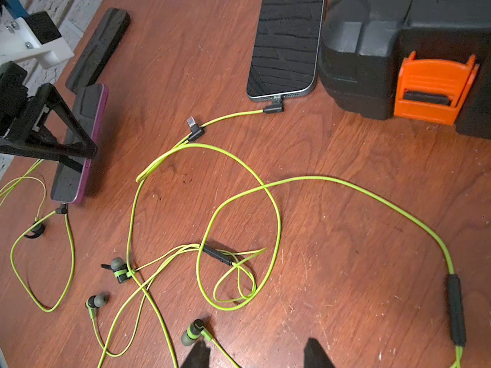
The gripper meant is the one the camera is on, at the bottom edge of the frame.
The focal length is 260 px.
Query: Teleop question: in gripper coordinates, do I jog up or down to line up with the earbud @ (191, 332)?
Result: down
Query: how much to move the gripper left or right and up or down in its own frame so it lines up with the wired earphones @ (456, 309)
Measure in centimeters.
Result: 11.3 centimeters to the right / 2.6 centimeters down
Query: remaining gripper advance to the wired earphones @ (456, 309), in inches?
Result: 1.8 inches
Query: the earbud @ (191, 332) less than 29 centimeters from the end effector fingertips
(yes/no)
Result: yes
